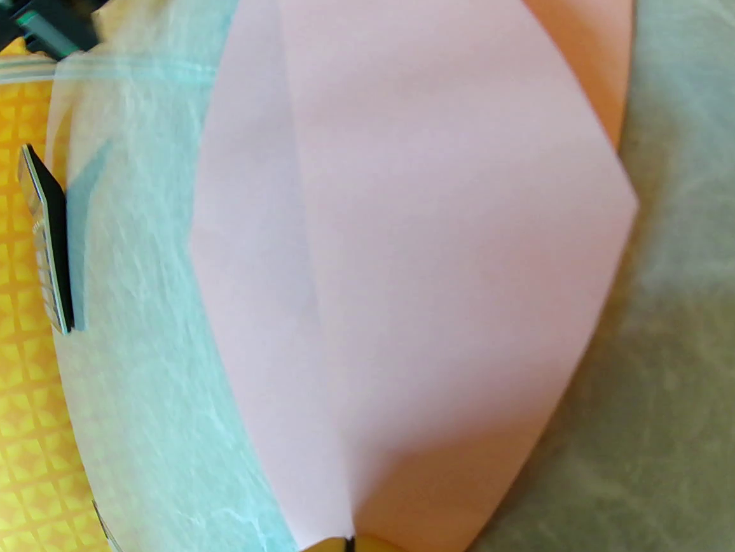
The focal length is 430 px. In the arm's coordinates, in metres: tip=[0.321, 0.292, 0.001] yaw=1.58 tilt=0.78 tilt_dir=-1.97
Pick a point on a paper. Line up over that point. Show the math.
Paper: pixel (414, 415)
Spot straight below the gripper: (359, 539)
Error right in the picture ~ 0.015 m
Error up in the picture ~ 0.038 m
Picture right, in the arm's axes = (cos(yaw), sin(yaw)) = (cos(1.58), sin(1.58)) = (-0.009, 1.000)
Picture up, in the arm's axes = (-sin(yaw), cos(yaw)) = (-1.000, -0.009)
Move = error right * picture right + error up * picture up = 0.015 * (-0.009, 1.000) + 0.038 * (-1.000, -0.009) = (-0.038, 0.015) m
Goal = tip + move = (0.321, 0.292) + (-0.038, 0.015) = (0.283, 0.307) m
Distance to move = sqrt((-0.038)**2 + 0.015**2) = 0.041 m
Lined up before moving (within 0.02 m)? 0.041 >= 0.02, so no
